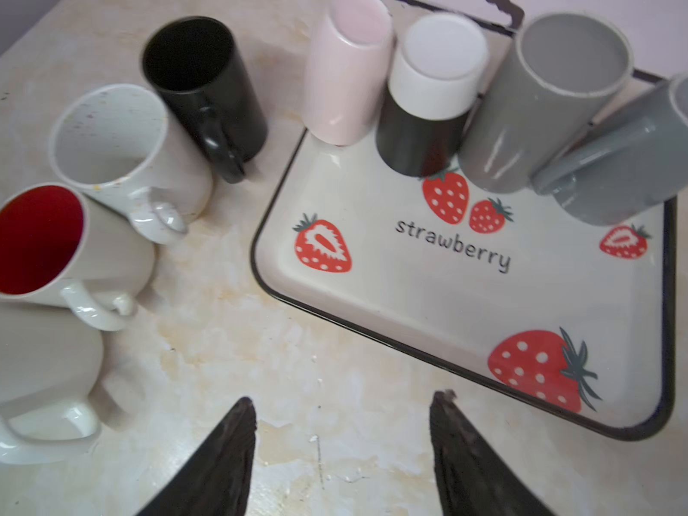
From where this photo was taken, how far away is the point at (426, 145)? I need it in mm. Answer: 256 mm
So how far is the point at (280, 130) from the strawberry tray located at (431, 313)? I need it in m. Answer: 0.241 m
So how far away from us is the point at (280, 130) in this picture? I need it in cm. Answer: 32.0 cm
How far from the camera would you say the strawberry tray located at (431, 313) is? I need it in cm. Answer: 25.9 cm
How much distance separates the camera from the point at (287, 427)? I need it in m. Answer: 0.241 m
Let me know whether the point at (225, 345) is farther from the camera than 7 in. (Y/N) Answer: Y
